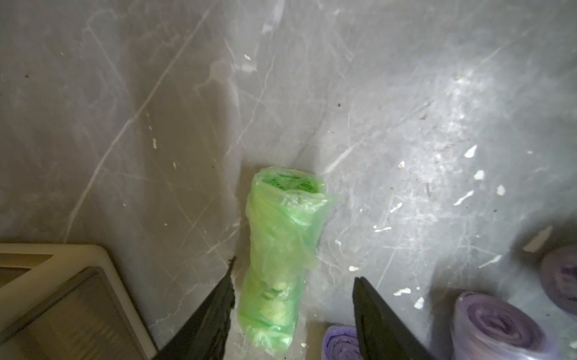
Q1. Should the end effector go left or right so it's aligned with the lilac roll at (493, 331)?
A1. right

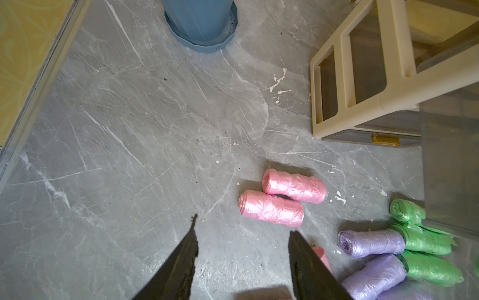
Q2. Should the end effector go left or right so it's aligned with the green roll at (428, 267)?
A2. right

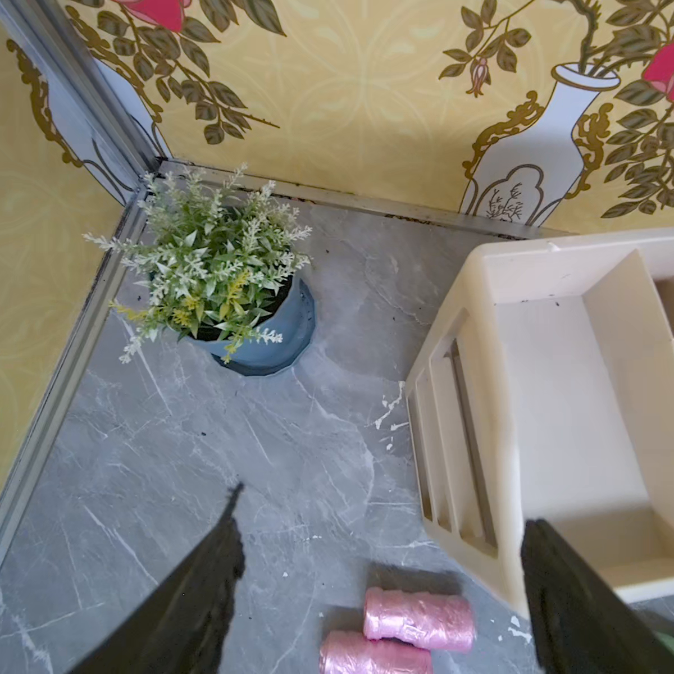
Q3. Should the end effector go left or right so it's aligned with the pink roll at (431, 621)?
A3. right

